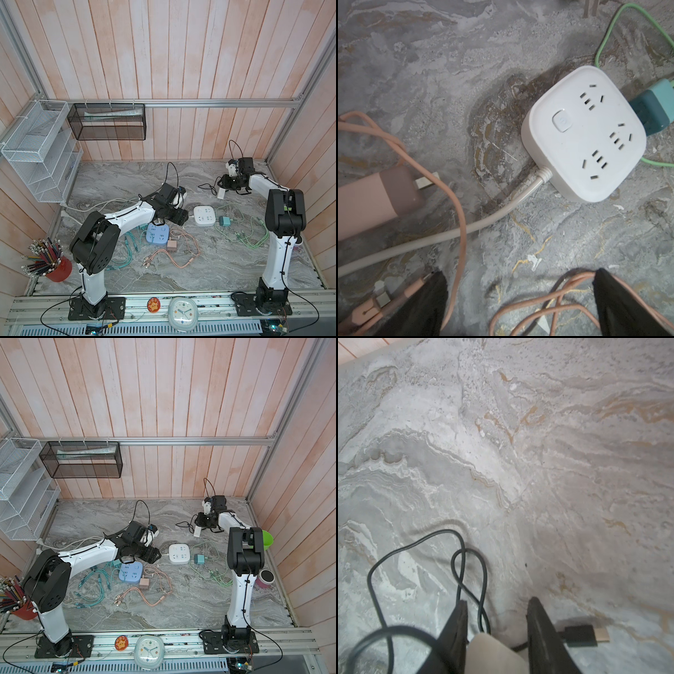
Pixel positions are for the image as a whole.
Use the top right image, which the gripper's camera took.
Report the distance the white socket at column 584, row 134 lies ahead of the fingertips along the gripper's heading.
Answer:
95mm
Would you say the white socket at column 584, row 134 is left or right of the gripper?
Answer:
right
